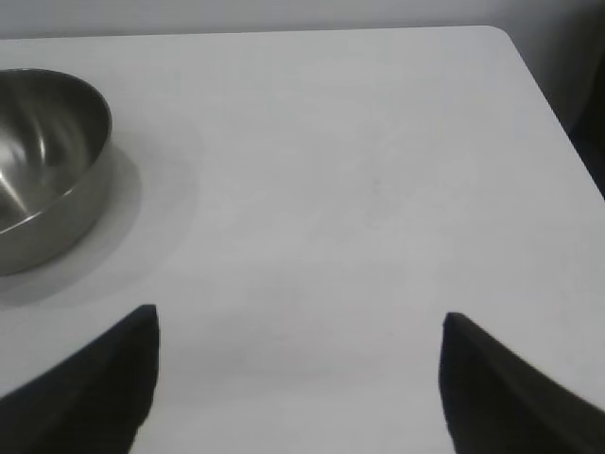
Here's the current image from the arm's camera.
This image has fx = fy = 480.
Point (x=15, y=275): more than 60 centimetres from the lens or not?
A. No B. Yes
A
